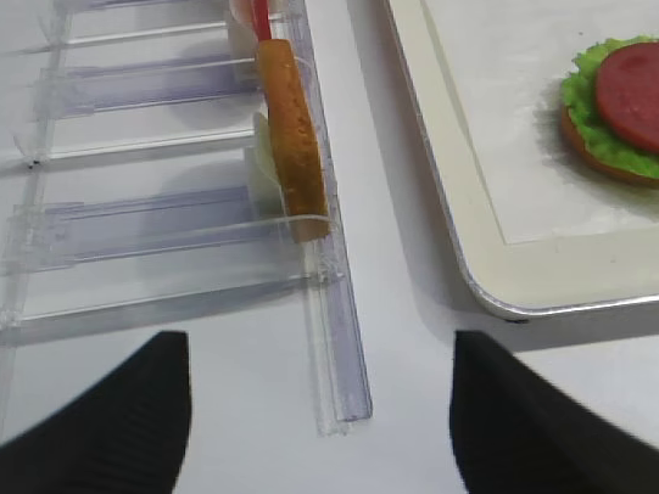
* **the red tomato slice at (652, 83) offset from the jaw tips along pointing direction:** 0.241 m
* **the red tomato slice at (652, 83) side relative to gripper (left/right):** right
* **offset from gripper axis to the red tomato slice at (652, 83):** right: 0.188 m, up: 0.026 m
